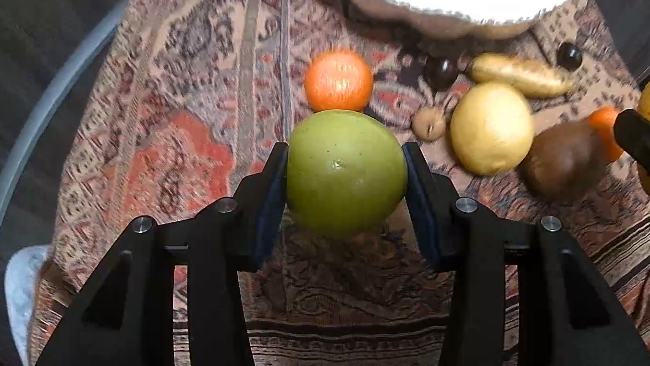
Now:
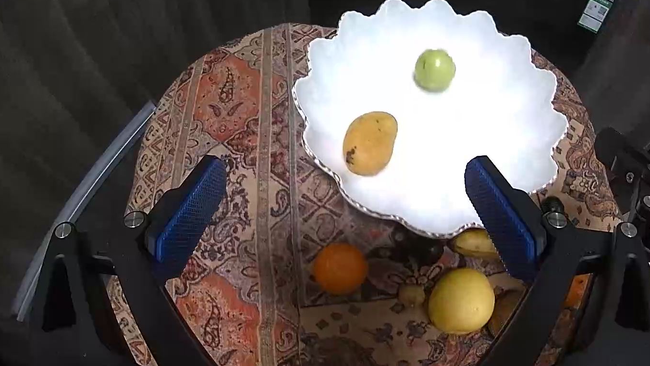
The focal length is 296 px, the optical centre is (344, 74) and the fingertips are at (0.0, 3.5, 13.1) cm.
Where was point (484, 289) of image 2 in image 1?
[520, 98]
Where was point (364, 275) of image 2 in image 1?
[369, 93]
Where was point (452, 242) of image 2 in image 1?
[469, 69]
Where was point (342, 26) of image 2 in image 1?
out of view
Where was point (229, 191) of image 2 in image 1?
[214, 22]
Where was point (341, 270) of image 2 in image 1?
[339, 78]
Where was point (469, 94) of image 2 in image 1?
out of view
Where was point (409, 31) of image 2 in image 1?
out of view
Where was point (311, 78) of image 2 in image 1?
out of view
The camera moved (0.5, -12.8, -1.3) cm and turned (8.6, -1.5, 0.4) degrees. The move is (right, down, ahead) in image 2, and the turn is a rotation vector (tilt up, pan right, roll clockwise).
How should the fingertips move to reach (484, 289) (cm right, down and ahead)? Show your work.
Same point in image 1: (520, 98)
Lens distortion: too large to triangulate
Depth by eye ≈ 16.5 cm
Right of the camera ≈ 10.8 cm
Down from the camera ≈ 16.7 cm
From the fingertips = (right, down, depth) − fingertips = (10.8, 16.7, 16.5) − (0.0, 3.5, 13.1) = (10.8, 13.2, 3.4) cm
Would the fingertips close on that exact spot? no
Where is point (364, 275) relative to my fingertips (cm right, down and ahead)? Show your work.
Same point in image 1: (369, 93)
Lens distortion: too large to triangulate
Depth by eye ≈ 20.2 cm
Right of the camera ≈ 1.6 cm
Down from the camera ≈ 16.5 cm
From the fingertips = (right, down, depth) − fingertips = (1.6, 16.5, 20.2) − (0.0, 3.5, 13.1) = (1.6, 13.0, 7.1) cm
Would the fingertips close on that exact spot? no
